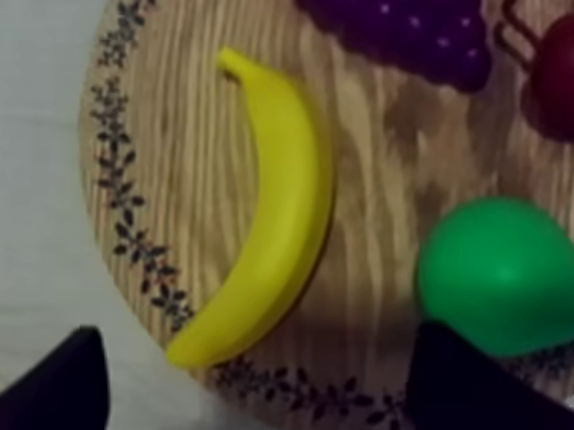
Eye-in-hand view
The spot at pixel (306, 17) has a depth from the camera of 30 centimeters.
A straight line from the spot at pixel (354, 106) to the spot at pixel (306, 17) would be 6 centimeters long.
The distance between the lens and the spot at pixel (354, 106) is 30 centimeters.
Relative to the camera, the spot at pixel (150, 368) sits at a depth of 32 centimeters.
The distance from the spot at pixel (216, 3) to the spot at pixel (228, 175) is 10 centimeters.
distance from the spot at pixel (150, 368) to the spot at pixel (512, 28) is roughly 27 centimeters
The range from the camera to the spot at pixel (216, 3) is 31 centimeters.
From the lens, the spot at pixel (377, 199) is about 29 centimeters away.
